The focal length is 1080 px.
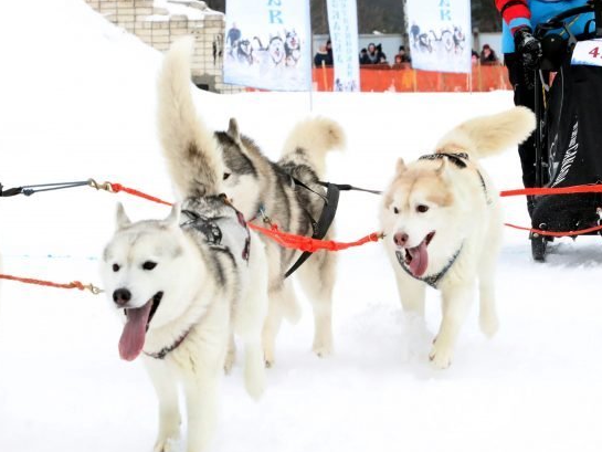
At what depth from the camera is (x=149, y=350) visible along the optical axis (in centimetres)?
283

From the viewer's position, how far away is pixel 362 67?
2752 cm

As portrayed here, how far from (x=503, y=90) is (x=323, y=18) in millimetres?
23677

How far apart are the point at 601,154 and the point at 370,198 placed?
138 inches

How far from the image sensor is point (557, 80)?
503 cm

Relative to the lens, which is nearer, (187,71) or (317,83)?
(187,71)

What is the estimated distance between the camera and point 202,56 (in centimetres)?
2052

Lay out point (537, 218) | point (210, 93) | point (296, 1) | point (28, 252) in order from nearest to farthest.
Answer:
point (537, 218), point (28, 252), point (296, 1), point (210, 93)

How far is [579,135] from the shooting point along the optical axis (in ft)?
16.3

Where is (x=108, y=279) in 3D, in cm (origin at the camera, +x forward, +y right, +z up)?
(275, -49, -13)

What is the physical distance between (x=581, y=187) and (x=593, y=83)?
51cm

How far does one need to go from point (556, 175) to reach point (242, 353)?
1.83 meters

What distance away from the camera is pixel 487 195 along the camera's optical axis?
4.06 meters

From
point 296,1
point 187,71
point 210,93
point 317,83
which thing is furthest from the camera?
point 317,83

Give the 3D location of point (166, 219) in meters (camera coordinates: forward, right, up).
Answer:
(2.89, -0.36, 0.02)

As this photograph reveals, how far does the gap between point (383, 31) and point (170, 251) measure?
49291mm

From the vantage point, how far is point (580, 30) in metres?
5.36

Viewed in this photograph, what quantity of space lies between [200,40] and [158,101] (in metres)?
17.2

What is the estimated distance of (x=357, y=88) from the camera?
2267 cm

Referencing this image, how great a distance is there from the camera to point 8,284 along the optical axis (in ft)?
18.0

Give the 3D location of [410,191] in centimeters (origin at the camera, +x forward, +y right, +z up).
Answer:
(368, 37, 12)

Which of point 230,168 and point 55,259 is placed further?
point 55,259

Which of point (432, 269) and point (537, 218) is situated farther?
point (537, 218)
